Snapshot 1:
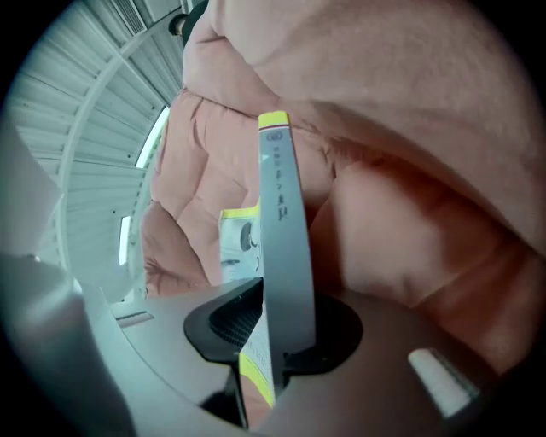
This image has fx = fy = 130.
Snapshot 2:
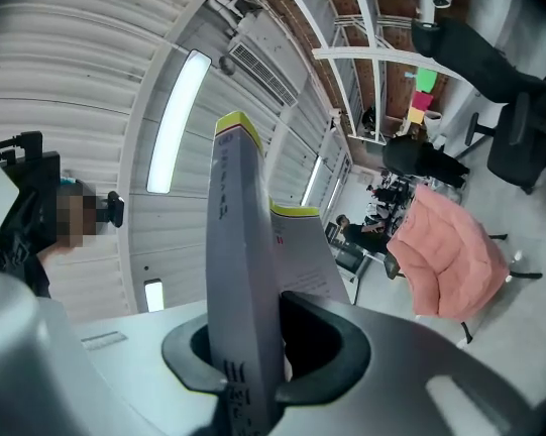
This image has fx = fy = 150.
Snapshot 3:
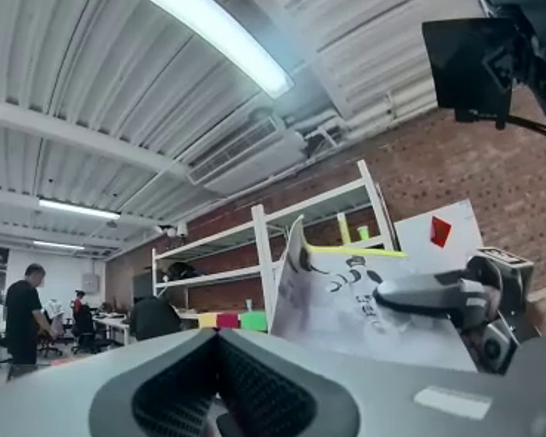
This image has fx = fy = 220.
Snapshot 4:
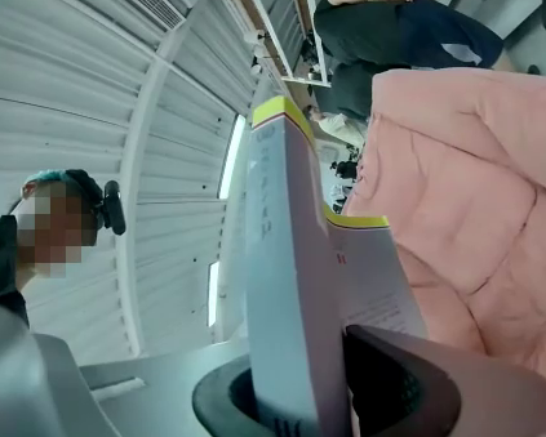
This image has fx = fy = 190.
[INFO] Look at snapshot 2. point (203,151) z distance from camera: 163.3 cm.
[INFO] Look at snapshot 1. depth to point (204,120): 21.1 cm.
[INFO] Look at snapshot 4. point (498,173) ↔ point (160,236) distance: 301.7 cm.
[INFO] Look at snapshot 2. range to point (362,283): 481.0 cm.
